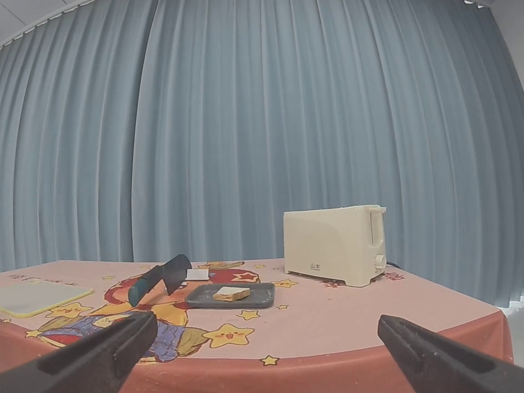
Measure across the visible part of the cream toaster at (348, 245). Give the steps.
Actual size: about 24.0 cm
Opposite edges: (283, 246), (385, 245)
Apparent size = sqrt((385 - 283)^2 + (246 - 245)^2) = 102 px
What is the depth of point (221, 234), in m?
1.305
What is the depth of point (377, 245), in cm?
47.9
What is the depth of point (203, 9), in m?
1.390
